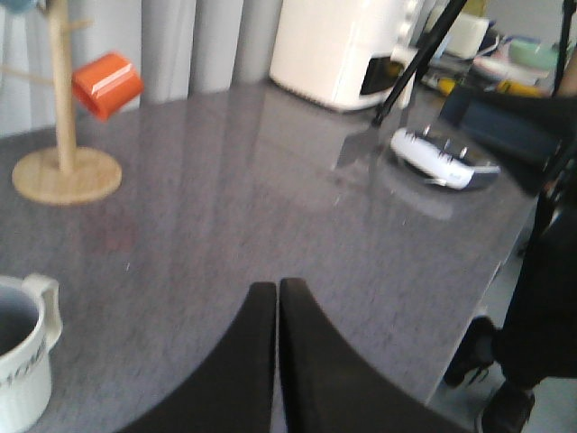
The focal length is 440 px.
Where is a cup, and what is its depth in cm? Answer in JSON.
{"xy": [105, 83], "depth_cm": 52.6}
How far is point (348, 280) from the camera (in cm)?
52.6
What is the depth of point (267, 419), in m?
0.07
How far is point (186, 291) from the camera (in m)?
0.46
